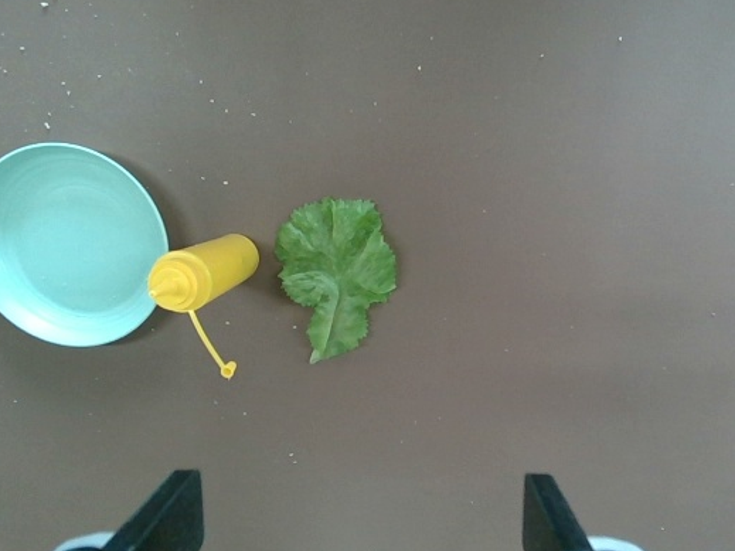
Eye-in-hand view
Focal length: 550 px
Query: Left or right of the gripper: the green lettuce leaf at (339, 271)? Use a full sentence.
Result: To line up with the green lettuce leaf at (339, 271), the gripper must shift left.
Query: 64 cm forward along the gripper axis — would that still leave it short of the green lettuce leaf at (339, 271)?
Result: No.
